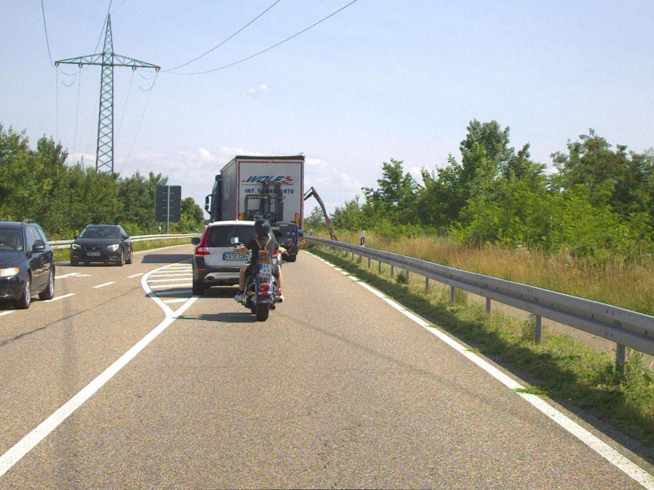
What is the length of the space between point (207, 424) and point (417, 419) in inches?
65.5

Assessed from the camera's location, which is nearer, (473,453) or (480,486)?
(480,486)

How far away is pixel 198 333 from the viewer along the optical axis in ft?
60.9

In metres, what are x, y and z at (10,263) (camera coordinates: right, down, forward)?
(-5.39, 0.32, 23.84)

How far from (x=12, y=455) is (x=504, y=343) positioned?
912cm

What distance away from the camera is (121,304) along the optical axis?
2478 cm

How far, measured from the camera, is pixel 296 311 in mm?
23232

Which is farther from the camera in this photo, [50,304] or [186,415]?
[50,304]

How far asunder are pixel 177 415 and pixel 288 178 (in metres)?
41.5

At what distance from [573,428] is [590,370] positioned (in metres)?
3.07

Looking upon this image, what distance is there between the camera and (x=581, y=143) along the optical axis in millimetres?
69184

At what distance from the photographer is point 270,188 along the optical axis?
2062 inches

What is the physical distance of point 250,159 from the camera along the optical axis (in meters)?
52.0

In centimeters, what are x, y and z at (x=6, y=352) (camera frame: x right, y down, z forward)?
(-360, 120, 1573)

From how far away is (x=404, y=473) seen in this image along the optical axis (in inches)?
331

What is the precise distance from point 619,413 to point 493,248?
3234cm

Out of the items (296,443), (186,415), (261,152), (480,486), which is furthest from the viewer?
(261,152)

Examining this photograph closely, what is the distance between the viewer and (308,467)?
28.0 feet

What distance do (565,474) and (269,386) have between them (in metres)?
4.71

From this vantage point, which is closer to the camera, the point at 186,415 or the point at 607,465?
the point at 607,465

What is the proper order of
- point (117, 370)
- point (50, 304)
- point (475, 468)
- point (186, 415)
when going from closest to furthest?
point (475, 468), point (186, 415), point (117, 370), point (50, 304)

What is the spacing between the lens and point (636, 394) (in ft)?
37.0

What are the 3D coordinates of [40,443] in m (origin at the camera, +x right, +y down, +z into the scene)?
(-1.91, 1.32, 9.33)
